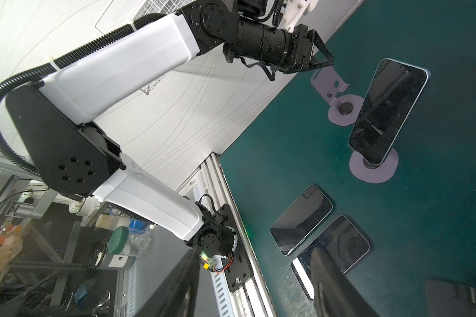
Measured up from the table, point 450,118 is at 0.0 in.
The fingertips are 13.1 in off the table.
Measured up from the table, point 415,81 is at 6.3 in.
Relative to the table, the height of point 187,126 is 5.6 in.
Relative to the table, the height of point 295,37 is 8.9 in.
